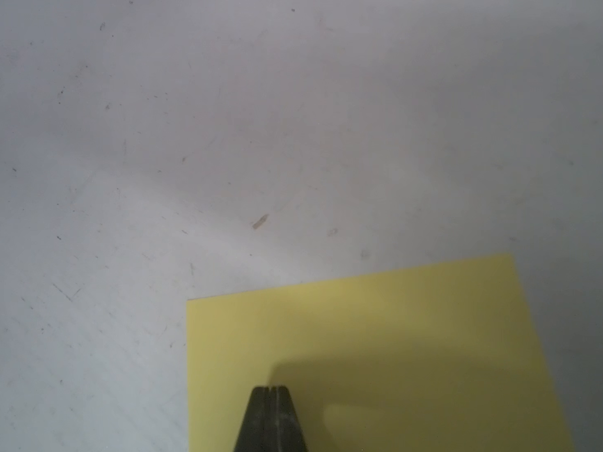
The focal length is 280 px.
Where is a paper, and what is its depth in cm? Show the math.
Position in the image: (405, 356)
Opposite edges: (188, 380), (548, 373)
Size in pixels = √((548 − 188)² + (380 − 373)²) = 360 px
Real size ≈ 11.3 cm
Depth = focal length × real size ÷ size in pixels = 280 × 11.3 ÷ 360 = 8.8 cm
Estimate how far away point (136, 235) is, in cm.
12.5
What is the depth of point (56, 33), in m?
0.176
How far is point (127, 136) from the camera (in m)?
0.140
